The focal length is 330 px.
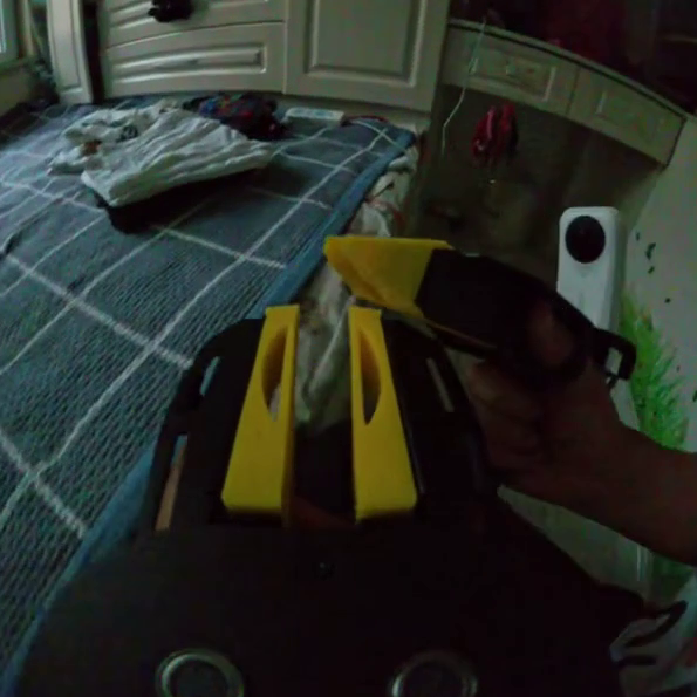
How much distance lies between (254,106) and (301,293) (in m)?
0.886

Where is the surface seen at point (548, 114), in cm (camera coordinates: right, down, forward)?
(83.2, -90.1, 97.2)

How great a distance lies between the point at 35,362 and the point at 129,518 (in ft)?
0.928

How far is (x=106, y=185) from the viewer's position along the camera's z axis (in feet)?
1.761

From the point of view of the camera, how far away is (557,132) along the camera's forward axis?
1.043 meters

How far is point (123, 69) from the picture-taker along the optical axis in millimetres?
1049

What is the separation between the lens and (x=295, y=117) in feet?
3.382

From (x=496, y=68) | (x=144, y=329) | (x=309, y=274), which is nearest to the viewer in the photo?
(x=144, y=329)

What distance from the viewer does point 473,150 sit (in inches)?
41.90

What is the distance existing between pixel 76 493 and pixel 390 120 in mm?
1387

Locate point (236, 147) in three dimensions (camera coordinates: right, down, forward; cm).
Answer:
(-26.4, -47.4, 65.8)

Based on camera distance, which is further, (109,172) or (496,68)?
(496,68)

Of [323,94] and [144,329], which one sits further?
[323,94]

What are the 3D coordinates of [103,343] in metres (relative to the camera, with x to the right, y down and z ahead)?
(-0.335, 0.002, 0.377)

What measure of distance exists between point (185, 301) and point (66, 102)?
2.249 m

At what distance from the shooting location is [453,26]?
763mm

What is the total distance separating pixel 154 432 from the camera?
1.023 ft

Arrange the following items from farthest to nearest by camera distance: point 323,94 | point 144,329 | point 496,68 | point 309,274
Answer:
point 323,94 → point 496,68 → point 309,274 → point 144,329

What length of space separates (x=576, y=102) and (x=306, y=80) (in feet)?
3.476

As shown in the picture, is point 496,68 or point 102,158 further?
point 496,68

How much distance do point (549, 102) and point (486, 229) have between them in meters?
0.814

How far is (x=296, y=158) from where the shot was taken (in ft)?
2.648

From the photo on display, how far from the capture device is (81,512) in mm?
240
